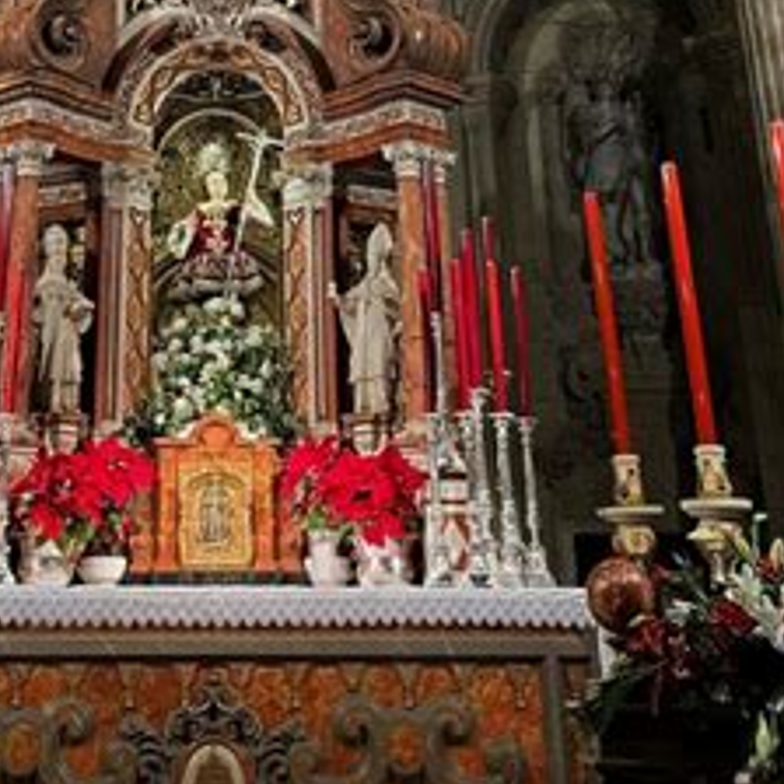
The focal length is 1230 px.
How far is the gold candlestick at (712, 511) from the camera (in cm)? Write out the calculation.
Edge pixels: (694, 446), (747, 557)
Physical size ≈ 32.9 cm
Size in pixels = √((747 - 694)² + (557 - 446)²) = 123 px
Distance = focal length · physical size / size in pixels = 1230 · 32.9 / 123 = 329.0 cm
